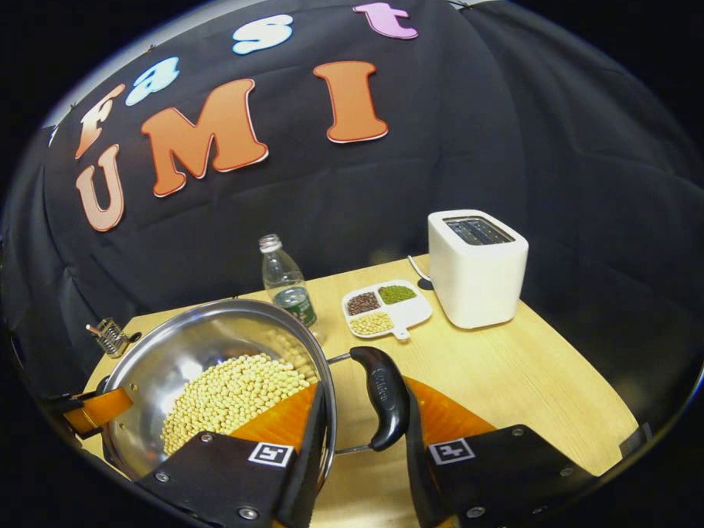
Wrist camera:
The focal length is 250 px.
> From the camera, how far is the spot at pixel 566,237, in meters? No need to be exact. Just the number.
0.54
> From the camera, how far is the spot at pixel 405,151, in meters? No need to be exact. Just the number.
0.62
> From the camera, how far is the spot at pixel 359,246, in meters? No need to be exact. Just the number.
0.72
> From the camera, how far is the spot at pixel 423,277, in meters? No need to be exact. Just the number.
0.55
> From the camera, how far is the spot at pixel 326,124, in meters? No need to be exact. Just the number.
0.55
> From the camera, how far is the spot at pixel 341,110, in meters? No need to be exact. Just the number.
0.54
